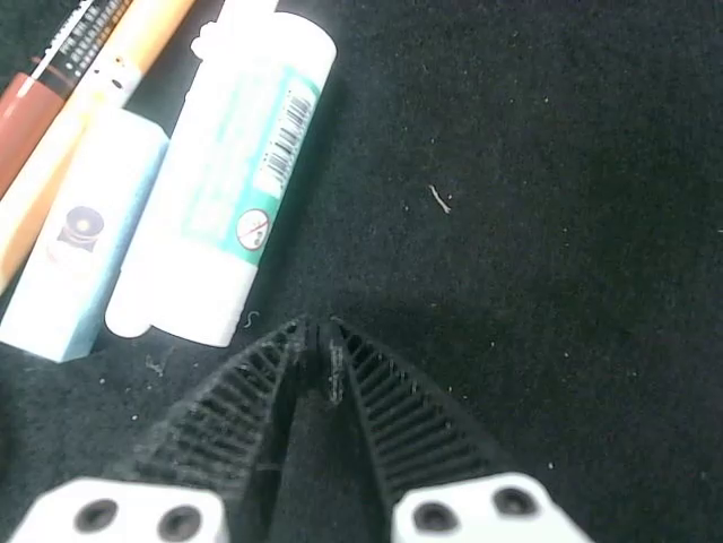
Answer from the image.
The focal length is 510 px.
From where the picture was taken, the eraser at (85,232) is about 12 cm away.
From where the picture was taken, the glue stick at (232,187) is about 12 cm away.
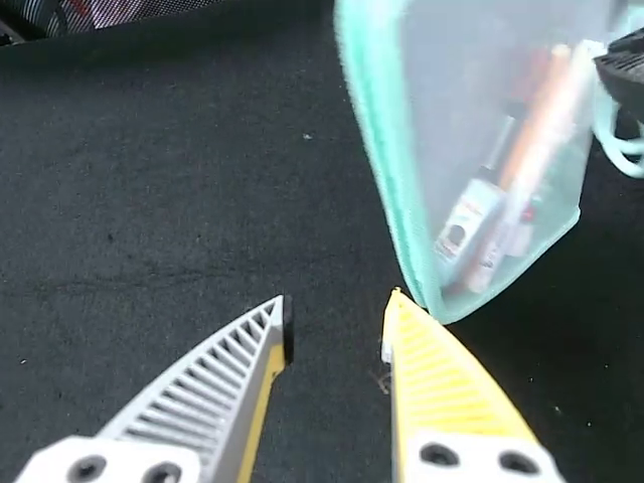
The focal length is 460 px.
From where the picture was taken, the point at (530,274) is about 29 cm away.
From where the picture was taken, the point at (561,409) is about 25 cm away.
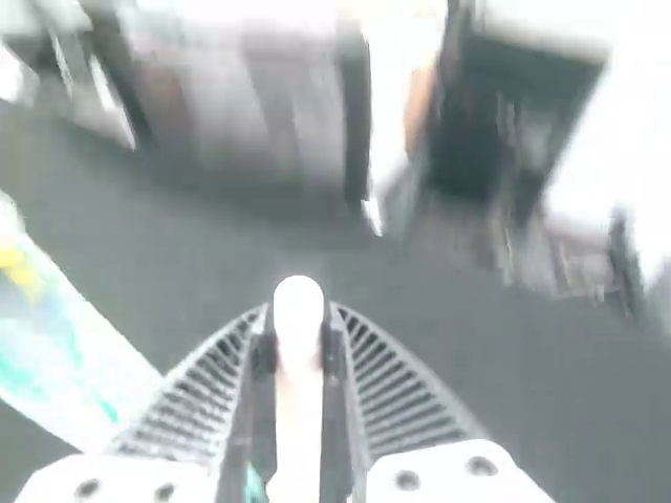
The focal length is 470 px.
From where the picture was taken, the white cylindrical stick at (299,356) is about 12 cm away.
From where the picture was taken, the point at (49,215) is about 49 cm away.
